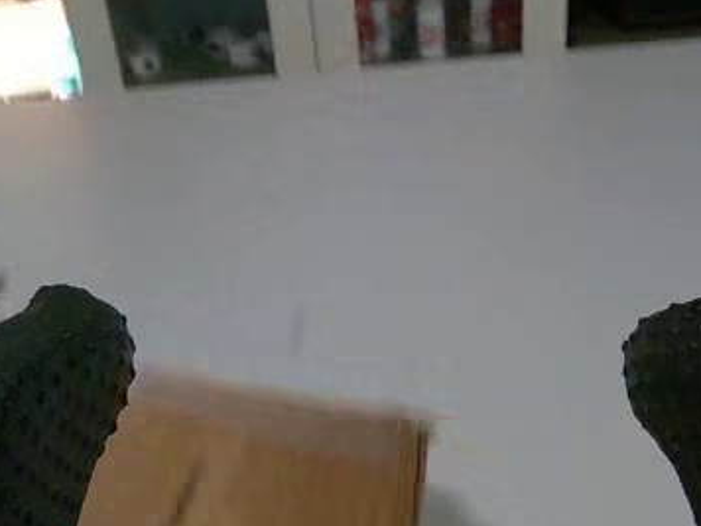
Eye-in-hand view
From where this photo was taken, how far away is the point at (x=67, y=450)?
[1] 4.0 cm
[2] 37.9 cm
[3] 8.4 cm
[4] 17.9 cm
3
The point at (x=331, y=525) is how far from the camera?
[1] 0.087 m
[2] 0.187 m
2
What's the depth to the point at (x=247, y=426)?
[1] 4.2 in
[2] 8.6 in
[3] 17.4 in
2
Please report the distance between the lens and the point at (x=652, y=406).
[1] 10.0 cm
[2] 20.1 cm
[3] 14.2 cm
1
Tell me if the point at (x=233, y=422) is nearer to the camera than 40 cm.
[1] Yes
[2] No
1
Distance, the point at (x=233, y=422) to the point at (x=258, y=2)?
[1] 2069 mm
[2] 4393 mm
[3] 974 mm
3
